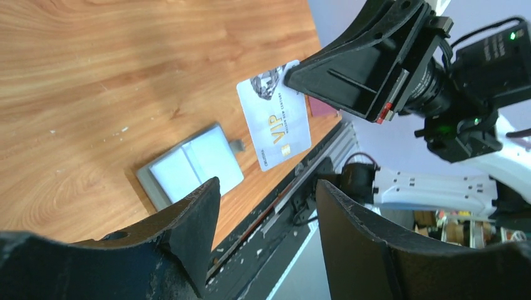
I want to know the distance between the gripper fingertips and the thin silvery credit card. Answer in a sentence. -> Measured at the fingertips, my distance to the thin silvery credit card is 3.3 inches.
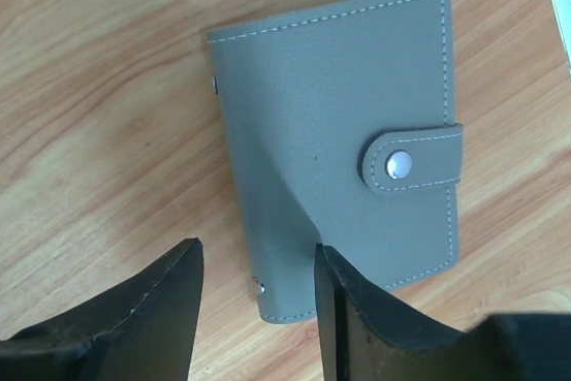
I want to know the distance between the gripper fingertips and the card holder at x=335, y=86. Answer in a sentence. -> Measured at the fingertips, my distance to the card holder is 2.3 inches.
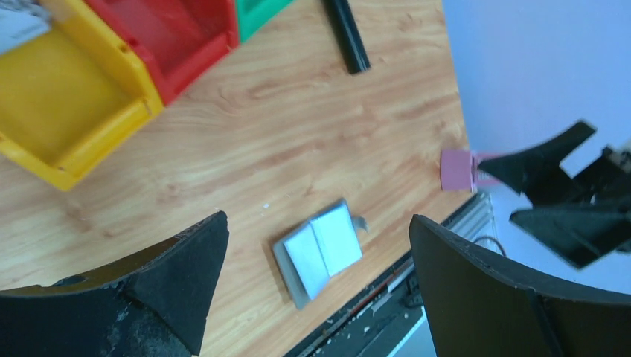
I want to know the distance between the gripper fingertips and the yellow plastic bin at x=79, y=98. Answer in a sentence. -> Measured at the fingertips, my distance to the yellow plastic bin is 11.8 inches.
